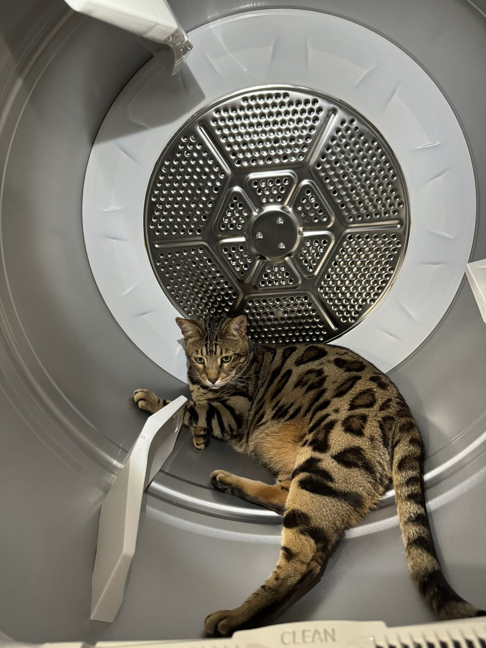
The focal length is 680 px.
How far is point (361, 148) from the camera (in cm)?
91.0
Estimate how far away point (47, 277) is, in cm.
82.3
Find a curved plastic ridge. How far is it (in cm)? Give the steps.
Pixel: (129, 508)
Edge pixels: (93, 619), (180, 396)
Size in pixels = √((180 − 93)² + (619 − 396)²) = 239 px
Real size ≈ 26.0 cm
Depth = focal length × real size ÷ size in pixels = 680 × 26.0 ÷ 239 = 74.0 cm
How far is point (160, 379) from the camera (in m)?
0.966
